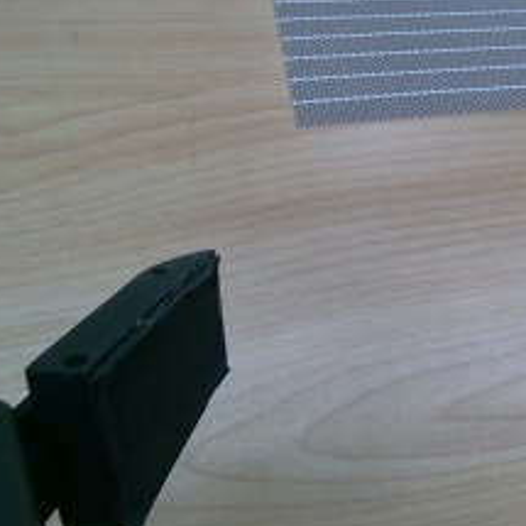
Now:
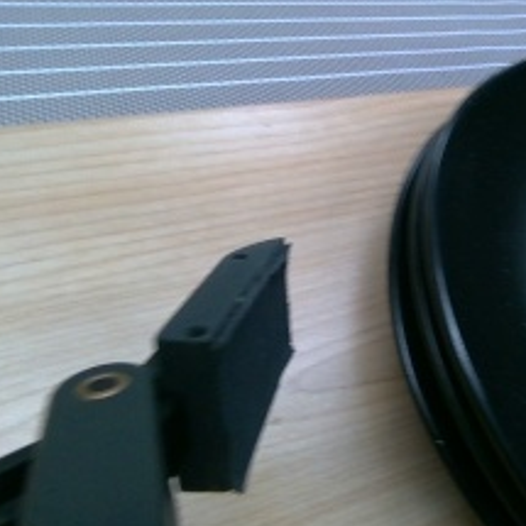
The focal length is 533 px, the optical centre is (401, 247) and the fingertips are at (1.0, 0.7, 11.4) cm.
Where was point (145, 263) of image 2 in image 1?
[462, 252]
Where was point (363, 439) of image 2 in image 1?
out of view
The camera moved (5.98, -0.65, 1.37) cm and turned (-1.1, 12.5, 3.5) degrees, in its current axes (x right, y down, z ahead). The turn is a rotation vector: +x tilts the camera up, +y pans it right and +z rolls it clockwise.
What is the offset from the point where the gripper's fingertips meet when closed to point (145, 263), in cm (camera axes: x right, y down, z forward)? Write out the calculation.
Match in image 1: (462, 252)
Lens distortion: small
Without the rotation = (462, 252) rotated by (1.1, -12.5, -3.5) degrees = (345, 242)
Disparity in x = 345 - 145 = 200 px
Pixels from centre = 345 - 401 = -56 px
Depth = (focal length * move right - pixels from centre * move ahead) / disparity = (533 * 5.98 - (-56) * 1.37) / 200 = (3187.34 - (-76.72)) / 200 = 3264.06 / 200 = 16.3 cm
Right of the camera = (x - centre x) * depth / focal length = (145 - 401) * 16.3 / 533 = -7.8 cm
Down from the camera = (y - centre y) * depth / focal length = (263 - 247) * 16.3 / 533 = 0.5 cm
Offset = (right, down, depth) - fingertips = (-7.8, 0.5, 16.3) - (1.0, 0.7, 11.4) = (-8.8, -0.2, 4.9) cm
If I closed now, would that point be between the fingertips? no
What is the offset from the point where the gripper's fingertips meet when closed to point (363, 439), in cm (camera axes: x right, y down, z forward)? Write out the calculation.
Match in image 1: out of view, so can't triangulate
Depth by eye ≈ 15.1 cm
Right of the camera = (x - centre x) * depth / focal length = (363 - 401) * 15.1 / 533 = -1.1 cm
Down from the camera = (y - centre y) * depth / focal length = (439 - 247) * 15.1 / 533 = 5.4 cm
Offset = (right, down, depth) - fingertips = (-1.1, 5.4, 15.1) - (1.0, 0.7, 11.4) = (-2.1, 4.7, 3.7) cm
If I closed now, would that point be between the fingertips? no
